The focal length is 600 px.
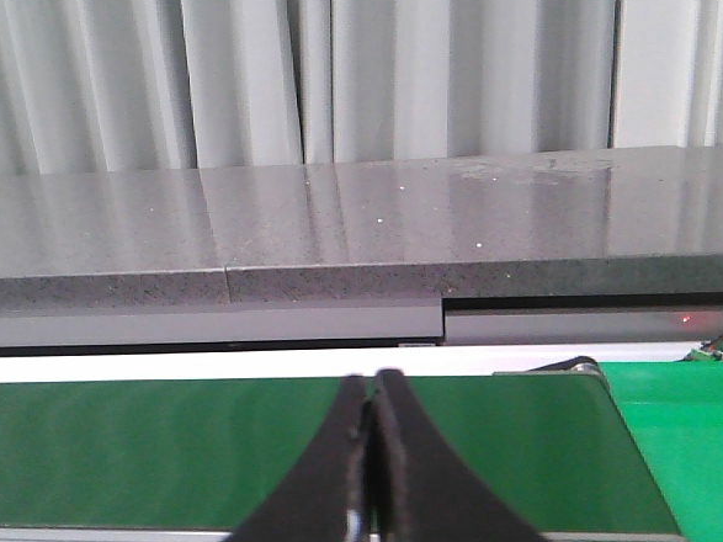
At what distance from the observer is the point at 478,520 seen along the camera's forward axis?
0.224ft

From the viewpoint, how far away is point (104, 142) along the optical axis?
121.1cm

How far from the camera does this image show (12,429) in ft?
1.373

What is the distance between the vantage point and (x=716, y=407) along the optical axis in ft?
1.617

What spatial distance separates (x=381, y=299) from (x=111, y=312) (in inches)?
11.32

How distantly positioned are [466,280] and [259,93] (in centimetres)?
72.1

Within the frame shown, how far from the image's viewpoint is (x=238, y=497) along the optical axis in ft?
1.114

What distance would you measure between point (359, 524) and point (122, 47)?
126.1 centimetres

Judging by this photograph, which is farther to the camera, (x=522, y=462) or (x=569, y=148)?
(x=569, y=148)

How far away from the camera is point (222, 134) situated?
47.46 inches

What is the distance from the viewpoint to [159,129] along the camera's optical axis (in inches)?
47.55

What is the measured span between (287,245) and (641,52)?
2.528ft

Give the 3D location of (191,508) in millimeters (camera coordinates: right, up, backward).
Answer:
(-92, -128, -335)

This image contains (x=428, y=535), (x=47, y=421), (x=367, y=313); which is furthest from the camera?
(x=367, y=313)

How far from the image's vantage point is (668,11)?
1.025 m

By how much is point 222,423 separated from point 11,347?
16.00 inches

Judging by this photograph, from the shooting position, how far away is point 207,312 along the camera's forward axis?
64.4 cm

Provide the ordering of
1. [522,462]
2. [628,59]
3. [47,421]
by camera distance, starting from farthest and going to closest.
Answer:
[628,59], [47,421], [522,462]

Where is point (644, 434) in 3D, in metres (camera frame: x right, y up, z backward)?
(0.217, -0.125, -0.470)

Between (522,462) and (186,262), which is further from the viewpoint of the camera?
(186,262)

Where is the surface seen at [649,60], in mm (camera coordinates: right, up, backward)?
(505, 368, -1058)

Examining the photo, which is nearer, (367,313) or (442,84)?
(367,313)

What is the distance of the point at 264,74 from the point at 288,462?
92.0cm
